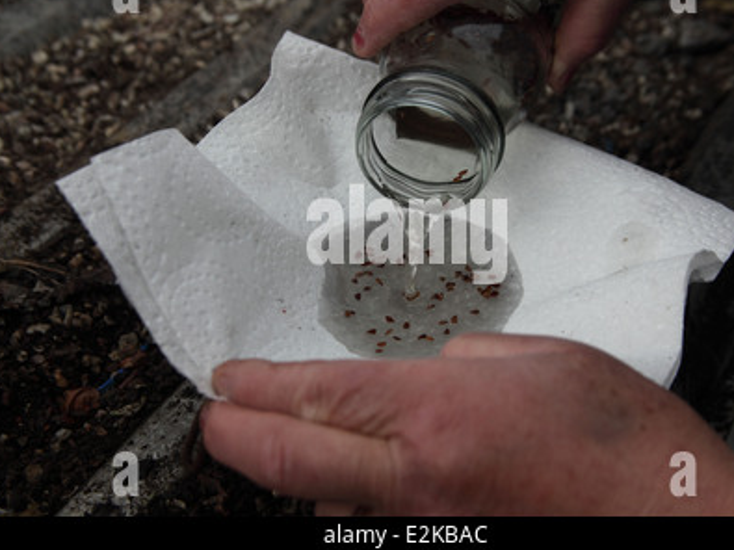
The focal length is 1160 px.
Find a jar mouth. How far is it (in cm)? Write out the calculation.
Location: (428, 136)
Edge pixels: (357, 129), (504, 145)
Size in pixels = sqrt((504 - 357)^2 + (145 - 129)^2) = 148 px
Real size: about 5.1 cm
Depth = focal length * real size / size in pixels = 1160 * 5.1 / 148 = 40.0 cm
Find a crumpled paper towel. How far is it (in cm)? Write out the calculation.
Location: (294, 307)
Edge pixels: (65, 196), (723, 262)
Size in pixels = sqrt((723 - 65)^2 + (262 - 196)^2) = 661 px
Real size: about 21.3 cm
Depth = focal length * real size / size in pixels = 1160 * 21.3 / 661 = 37.4 cm
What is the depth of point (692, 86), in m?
0.527
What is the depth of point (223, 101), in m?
0.486
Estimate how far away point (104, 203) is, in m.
0.338
